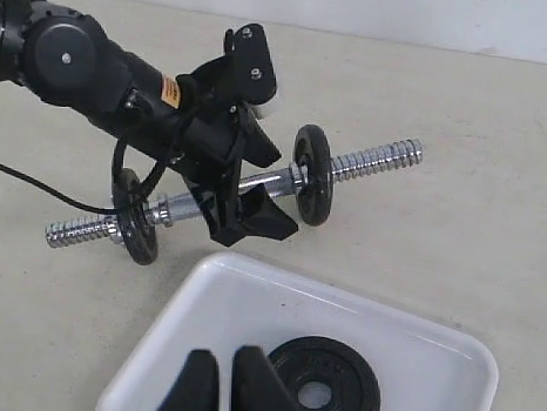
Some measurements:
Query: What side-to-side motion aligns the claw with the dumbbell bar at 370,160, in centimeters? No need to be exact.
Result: 13 centimeters to the right.
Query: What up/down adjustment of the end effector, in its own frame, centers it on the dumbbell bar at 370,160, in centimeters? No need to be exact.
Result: 5 centimeters down.
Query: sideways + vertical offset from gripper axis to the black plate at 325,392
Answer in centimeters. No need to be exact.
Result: 8 centimeters to the right and 19 centimeters down.
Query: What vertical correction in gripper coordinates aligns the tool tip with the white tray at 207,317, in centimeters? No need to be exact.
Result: 17 centimeters down.
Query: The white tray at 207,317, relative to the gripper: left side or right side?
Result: Left.
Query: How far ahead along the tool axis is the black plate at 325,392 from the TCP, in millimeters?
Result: 264 millimeters.
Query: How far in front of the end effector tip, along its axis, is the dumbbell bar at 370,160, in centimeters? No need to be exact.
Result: 41 centimeters.
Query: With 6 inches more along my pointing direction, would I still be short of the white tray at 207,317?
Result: Yes.
